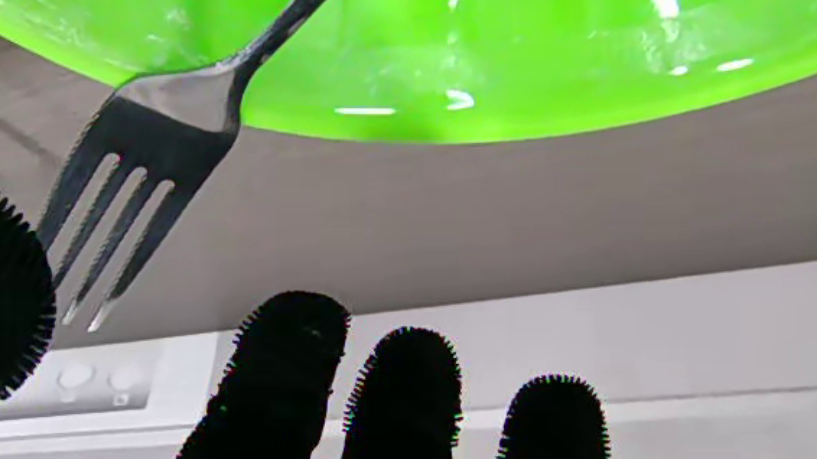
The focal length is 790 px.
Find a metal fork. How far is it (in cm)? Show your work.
Position in the image: (169, 117)
Edge pixels: (143, 76), (234, 142)
Span in pixels = √((234 − 143)² + (142 − 76)²) = 112 px
Real span ≈ 2.1 cm
Distance = focal length × real span / span in pixels = 790 × 2.1 / 112 = 14.8 cm
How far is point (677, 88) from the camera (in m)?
0.13
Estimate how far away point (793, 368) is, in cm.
31.7
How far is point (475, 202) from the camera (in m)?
0.30
